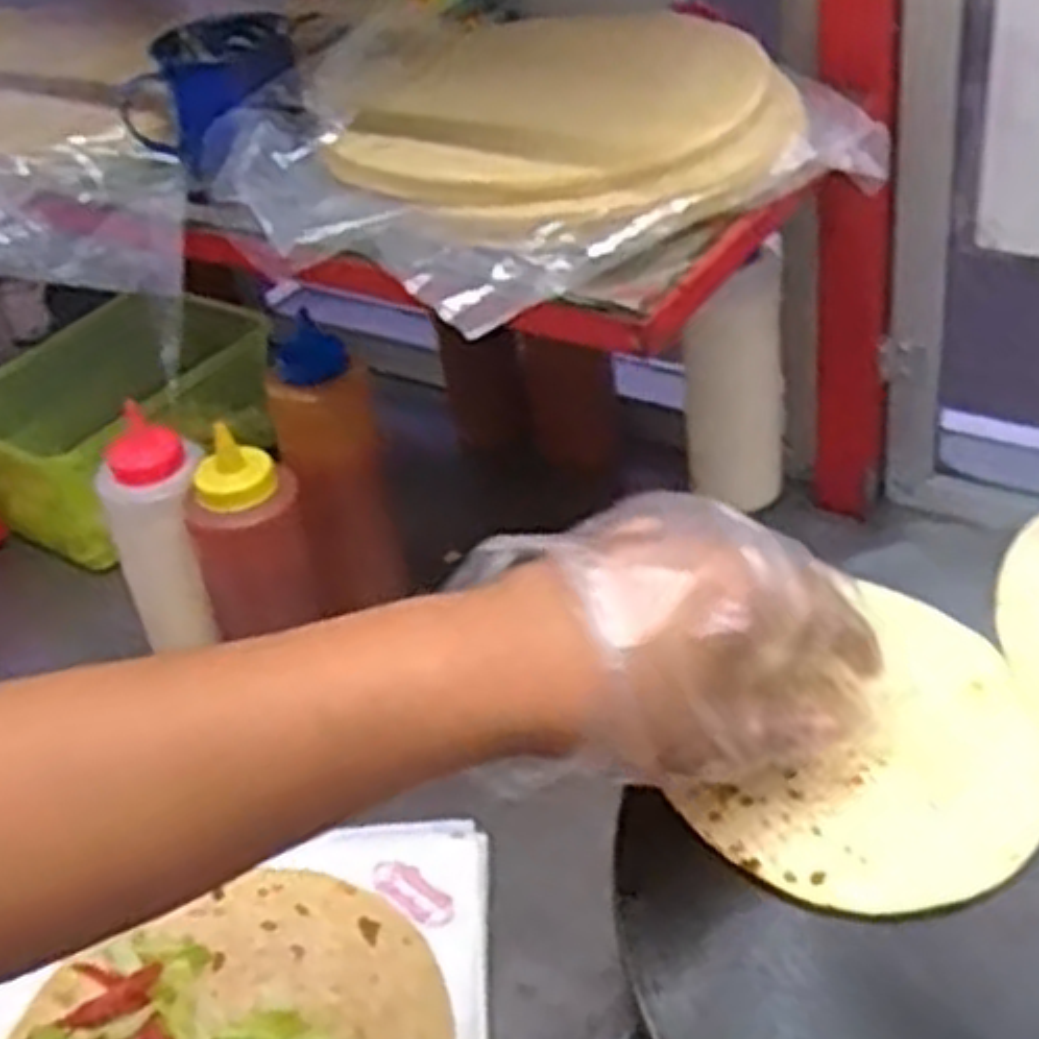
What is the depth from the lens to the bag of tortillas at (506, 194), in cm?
66.1
